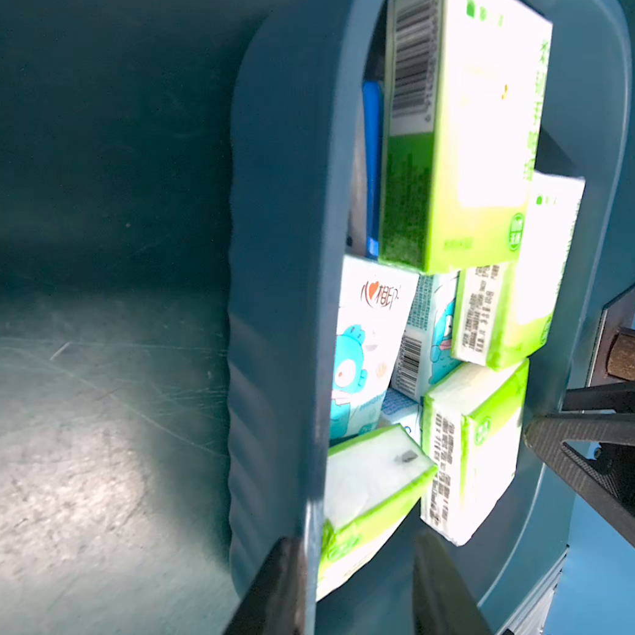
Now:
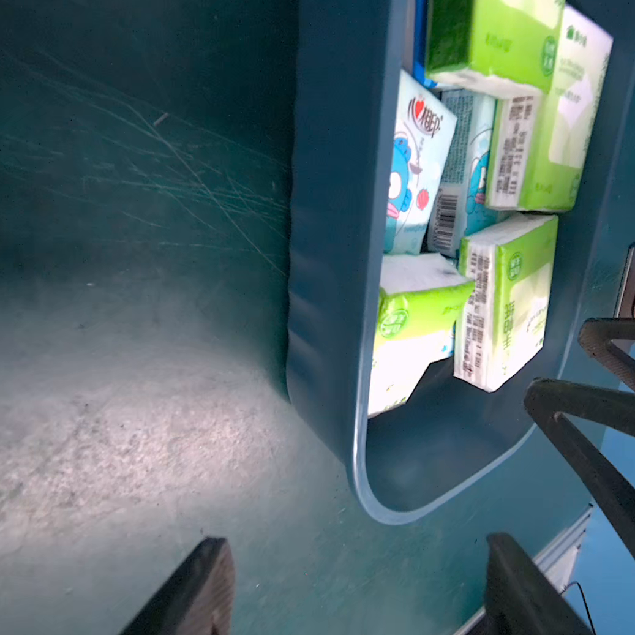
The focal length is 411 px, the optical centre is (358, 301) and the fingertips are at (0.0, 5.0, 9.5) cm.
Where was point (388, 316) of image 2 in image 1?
[337, 546]
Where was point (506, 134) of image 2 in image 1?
[471, 289]
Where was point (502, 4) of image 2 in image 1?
[461, 209]
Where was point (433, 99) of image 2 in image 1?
[389, 271]
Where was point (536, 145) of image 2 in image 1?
[503, 310]
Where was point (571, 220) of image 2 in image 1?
[544, 351]
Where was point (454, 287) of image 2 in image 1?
[414, 481]
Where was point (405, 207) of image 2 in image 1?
[360, 387]
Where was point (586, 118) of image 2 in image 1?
[558, 265]
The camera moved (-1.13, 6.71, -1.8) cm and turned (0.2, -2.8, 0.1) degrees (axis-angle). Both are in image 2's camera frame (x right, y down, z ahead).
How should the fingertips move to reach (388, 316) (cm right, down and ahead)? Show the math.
Same point in image 1: (337, 546)
Lens distortion: small
Without the rotation = (337, 546) rotated by (-0.2, 2.8, -0.1) degrees = (358, 548)
Parallax in y = 548 - 316 = 232 px
Pixels from centre = 548 - 301 = 247 px
Depth = (focal length * move down - pixels from centre * move ahead) / parallax = (411 * 6.71 - 247 * (-1.8)) / 232 = (2757.81 - (-444.6)) / 232 = 3202.41 / 232 = 13.8 cm
Right of the camera = (x - centre x) * depth / focal length = (388 - 358) * 13.8 / 411 = 1.0 cm
Down from the camera = (y - centre y) * depth / focal length = (316 - 301) * 13.8 / 411 = 0.5 cm
From the fingertips = (right, down, depth) - fingertips = (1.0, 0.5, 13.8) - (0.0, 5.0, 9.5) = (1.0, -4.5, 4.3) cm
Is that point where the fingertips would close? no
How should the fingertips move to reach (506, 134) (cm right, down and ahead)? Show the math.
Same point in image 1: (471, 289)
Lens distortion: small
Without the rotation = (471, 289) rotated by (-0.2, 2.8, -0.1) degrees = (493, 290)
Parallax in y = 290 - 134 = 156 px
Pixels from centre = 290 - 301 = -11 px
Depth = (focal length * move down - pixels from centre * move ahead) / parallax = (411 * 6.71 - (-11) * (-1.8)) / 156 = (2757.81 - 19.8) / 156 = 2738.01 / 156 = 17.6 cm
Right of the camera ~ 6.3 cm
Down from the camera ~ -6.7 cm
From the fingertips = (right, down, depth) - fingertips = (6.3, -6.7, 17.6) - (0.0, 5.0, 9.5) = (6.3, -11.7, 8.1) cm
Is that point where the fingertips would close? no
